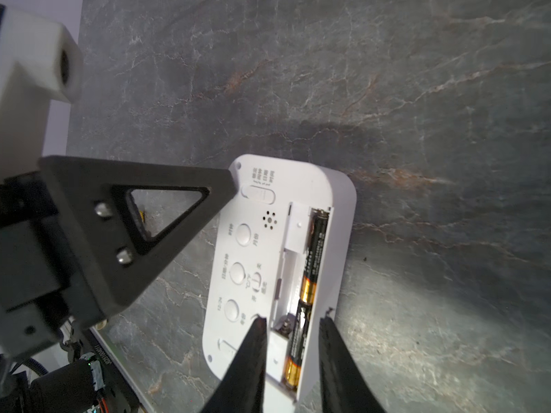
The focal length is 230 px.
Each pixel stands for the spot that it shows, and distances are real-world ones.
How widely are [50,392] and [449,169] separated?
0.48 metres

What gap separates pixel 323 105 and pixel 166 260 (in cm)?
13.4

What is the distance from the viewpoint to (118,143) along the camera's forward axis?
0.34 metres

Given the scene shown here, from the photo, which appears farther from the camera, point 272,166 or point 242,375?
point 272,166

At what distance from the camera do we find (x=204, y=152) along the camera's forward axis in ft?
0.77

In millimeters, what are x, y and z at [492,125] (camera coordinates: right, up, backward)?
(111, 39, -110)

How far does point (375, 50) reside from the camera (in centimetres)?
14.2

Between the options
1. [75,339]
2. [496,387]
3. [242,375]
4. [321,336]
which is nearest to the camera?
[242,375]

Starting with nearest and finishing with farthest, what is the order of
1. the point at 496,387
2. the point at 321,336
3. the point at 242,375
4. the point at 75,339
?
the point at 242,375
the point at 321,336
the point at 496,387
the point at 75,339

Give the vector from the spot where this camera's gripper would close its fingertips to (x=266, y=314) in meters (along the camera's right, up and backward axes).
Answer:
(-0.012, -0.007, -0.035)

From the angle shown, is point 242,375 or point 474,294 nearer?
point 242,375

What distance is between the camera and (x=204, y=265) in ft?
0.77

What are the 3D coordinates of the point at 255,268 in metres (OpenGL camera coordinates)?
(-0.011, -0.033, -0.136)

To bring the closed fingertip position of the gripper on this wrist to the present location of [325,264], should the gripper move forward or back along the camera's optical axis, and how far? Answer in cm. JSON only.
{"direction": "forward", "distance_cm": 2.2}

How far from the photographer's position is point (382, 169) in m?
0.14

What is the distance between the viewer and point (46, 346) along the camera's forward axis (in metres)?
0.09

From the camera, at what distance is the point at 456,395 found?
0.12 m

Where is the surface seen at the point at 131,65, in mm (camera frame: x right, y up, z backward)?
(-190, 175, -317)

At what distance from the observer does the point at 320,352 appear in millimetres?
89

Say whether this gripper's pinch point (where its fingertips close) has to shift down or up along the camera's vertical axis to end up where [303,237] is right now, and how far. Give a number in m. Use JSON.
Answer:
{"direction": "up", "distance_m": 0.034}

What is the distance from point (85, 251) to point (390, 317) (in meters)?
0.16

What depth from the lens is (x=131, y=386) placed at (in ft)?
1.03

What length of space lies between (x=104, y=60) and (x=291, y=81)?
0.35m

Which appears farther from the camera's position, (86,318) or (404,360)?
(404,360)

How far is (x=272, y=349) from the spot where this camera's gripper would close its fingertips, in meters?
0.04

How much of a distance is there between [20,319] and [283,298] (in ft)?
0.34

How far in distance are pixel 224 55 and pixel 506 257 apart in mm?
251
